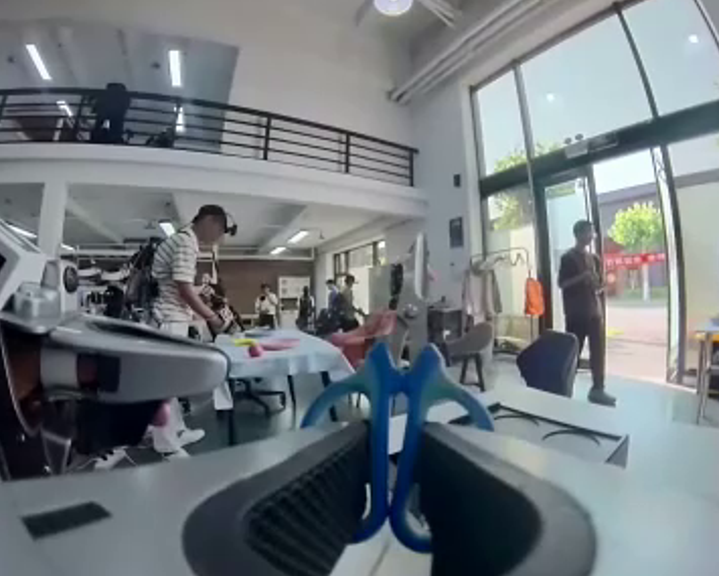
the surface at (158, 179) camera distance ... 10.7 ft
the surface at (566, 55) depth from viewpoint ... 9.5 ft
the surface at (547, 211) depth estimate ... 11.2 ft
